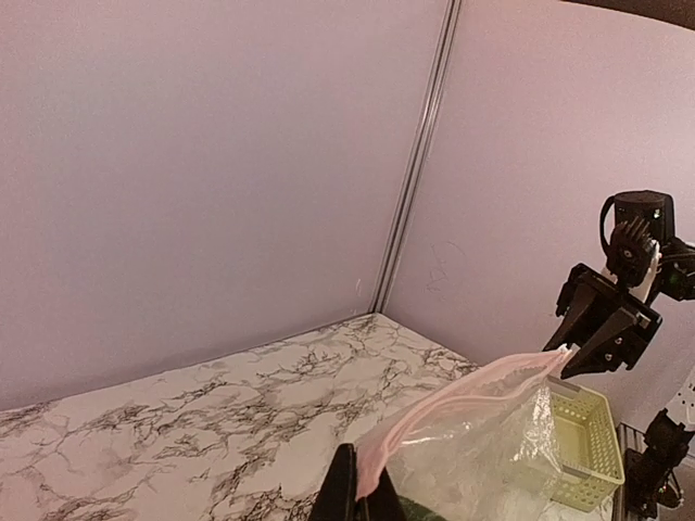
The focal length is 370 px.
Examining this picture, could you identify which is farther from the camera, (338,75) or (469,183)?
(469,183)

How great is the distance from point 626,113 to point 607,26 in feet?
0.744

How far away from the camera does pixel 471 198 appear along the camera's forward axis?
2.834 feet

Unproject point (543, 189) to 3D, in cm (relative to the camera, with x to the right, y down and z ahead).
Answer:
(43.3, -18.0, 75.1)

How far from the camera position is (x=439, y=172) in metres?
0.910

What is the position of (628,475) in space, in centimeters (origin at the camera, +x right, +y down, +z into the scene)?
(50.1, 38.0, 46.5)

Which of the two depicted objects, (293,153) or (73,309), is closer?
(73,309)

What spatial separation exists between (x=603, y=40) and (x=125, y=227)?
3.363ft

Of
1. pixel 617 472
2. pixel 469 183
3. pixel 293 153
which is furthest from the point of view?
pixel 469 183

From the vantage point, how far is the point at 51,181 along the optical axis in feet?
1.085

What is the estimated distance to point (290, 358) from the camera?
2.241 ft

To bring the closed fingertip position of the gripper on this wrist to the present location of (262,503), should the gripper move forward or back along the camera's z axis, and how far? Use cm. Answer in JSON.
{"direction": "forward", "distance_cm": 26.6}

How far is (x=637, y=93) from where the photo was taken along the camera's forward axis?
22.83 inches

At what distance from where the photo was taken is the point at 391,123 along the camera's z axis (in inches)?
32.20

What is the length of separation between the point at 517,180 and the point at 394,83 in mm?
366

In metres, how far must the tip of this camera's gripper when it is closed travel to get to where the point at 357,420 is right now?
0.499

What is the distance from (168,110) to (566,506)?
32.20 inches

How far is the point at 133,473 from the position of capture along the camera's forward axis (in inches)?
13.06

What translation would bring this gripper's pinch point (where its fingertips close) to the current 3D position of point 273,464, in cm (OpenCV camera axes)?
(-10.7, 20.2, 33.1)

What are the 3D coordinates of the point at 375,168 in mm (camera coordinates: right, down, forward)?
(48, -229, 828)

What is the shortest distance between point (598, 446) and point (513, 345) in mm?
344

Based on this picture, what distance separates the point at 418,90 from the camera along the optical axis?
857 mm

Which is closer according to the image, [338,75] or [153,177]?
[153,177]

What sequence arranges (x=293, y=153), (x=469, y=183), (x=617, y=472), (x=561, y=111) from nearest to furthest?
(x=617, y=472) < (x=293, y=153) < (x=561, y=111) < (x=469, y=183)

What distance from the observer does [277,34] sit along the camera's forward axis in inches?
19.75

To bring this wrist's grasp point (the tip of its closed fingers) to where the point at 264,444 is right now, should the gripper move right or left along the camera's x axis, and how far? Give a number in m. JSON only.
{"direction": "left", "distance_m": 0.124}

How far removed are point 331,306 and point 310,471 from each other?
485 mm
